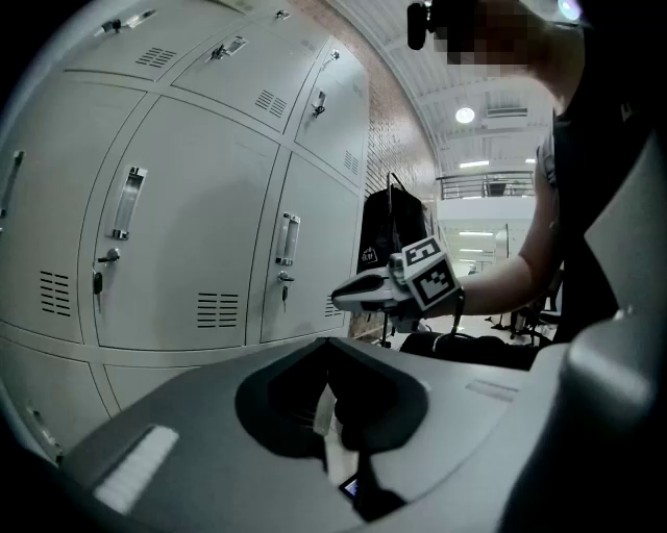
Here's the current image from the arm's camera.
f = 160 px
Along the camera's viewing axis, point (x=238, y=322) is 27.3 centimeters out.
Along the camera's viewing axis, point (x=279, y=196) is 32.0 centimeters out.
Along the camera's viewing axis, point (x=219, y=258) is 24.6 centimeters out.
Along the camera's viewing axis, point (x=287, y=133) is 31.5 centimeters out.
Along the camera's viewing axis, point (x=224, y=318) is 25.4 centimeters out.
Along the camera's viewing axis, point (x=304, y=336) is 39.7 centimeters out.
